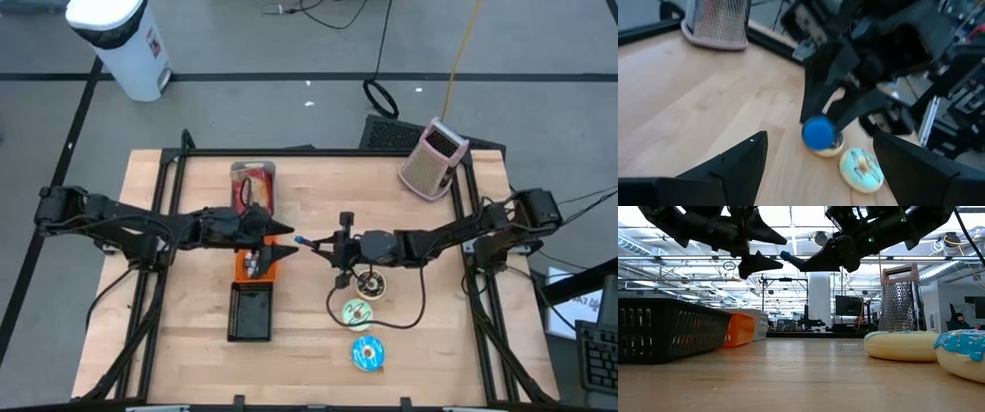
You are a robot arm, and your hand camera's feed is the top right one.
**Question:** Which object lies further away from the lens, point (x=936, y=194) or the cap near (x=818, y=133)?
**Answer:** cap near (x=818, y=133)

**Question:** Depth reading at point (x=682, y=152)? I need it in m. Leave out the unit.
**Answer:** 0.252

**Question:** How far into the scene is point (x=750, y=138), counting from the camera? I need it in m. Leave out the unit.
**Answer:** 0.095

**Question:** Is point (x=779, y=87) nearer to the point the photo was taken from than point (x=677, y=121)? (yes/no)
**Answer:** no

**Question:** What's the spatial distance between the cap near (x=818, y=133) and point (x=779, y=87)? I need it in m. Leave out the unit.
**Answer:** 0.357

**Question:** Please estimate how far point (x=936, y=194) lies from point (x=872, y=194). I need it in m. Leave out the unit.
**Answer:** 0.301

**Question:** What's the range from the camera to point (x=894, y=95)? I need it in m. Leave out the unit.
**Answer:** 0.673

